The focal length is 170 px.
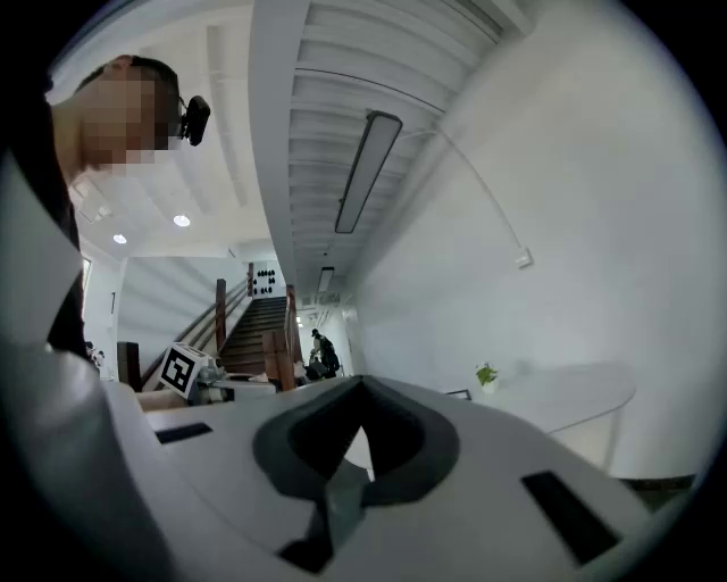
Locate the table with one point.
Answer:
[568, 393]

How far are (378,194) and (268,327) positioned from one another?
11.210 ft

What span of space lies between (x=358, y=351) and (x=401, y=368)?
1766 millimetres

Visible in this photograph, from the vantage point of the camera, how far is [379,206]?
2.011 meters

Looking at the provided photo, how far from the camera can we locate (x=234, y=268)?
3.949 metres

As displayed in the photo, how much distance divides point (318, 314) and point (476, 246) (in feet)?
14.517

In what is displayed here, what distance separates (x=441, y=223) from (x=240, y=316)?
4532 millimetres

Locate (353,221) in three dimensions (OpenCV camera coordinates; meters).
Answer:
(-0.120, -0.686, 1.618)

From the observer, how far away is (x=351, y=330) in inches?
157.55

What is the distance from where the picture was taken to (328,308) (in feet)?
15.652

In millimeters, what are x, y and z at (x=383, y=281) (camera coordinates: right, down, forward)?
(235, -123, 2298)

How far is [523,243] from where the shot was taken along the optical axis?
70.0 cm

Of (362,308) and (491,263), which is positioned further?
(362,308)

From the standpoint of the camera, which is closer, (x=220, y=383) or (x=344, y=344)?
(x=220, y=383)

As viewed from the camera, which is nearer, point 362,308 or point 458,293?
point 458,293

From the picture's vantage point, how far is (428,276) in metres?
1.463

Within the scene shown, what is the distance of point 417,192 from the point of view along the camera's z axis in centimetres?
145.8

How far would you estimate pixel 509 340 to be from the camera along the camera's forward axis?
804 millimetres
